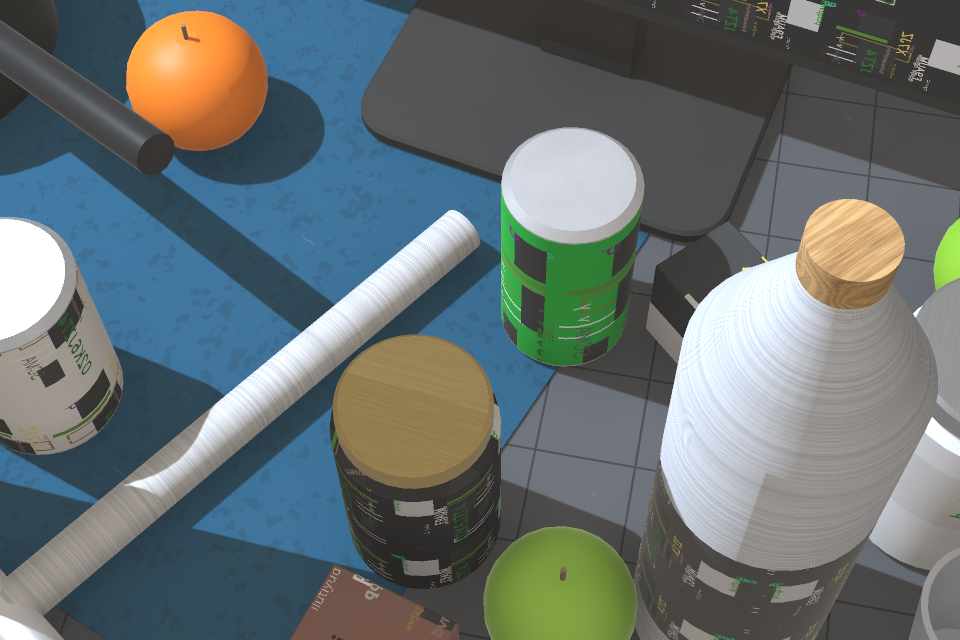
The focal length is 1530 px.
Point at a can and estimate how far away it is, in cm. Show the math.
Position in the image: (568, 244)
Endpoints: (501, 246), (636, 246)
Apparent span = 636 − 501 = 135 px
Physical span ≈ 6.4 cm
Depth = focal length × physical span ÷ apparent span = 1530 × 6.4 ÷ 135 = 72.5 cm
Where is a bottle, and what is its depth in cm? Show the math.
Position in the image: (784, 436)
Endpoints: (670, 403), (912, 453)
Apparent span = √((912 − 670)² + (453 − 403)²) = 247 px
Physical span ≈ 8.5 cm
Depth = focal length × physical span ÷ apparent span = 1530 × 8.5 ÷ 247 = 52.7 cm
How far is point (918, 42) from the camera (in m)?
0.75
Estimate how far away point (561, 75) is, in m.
0.88
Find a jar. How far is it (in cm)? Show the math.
Position in the image: (418, 460)
Endpoints: (335, 461), (500, 461)
Apparent span = 500 − 335 = 165 px
Physical span ≈ 7.1 cm
Depth = focal length × physical span ÷ apparent span = 1530 × 7.1 ÷ 165 = 65.8 cm
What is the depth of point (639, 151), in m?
0.85
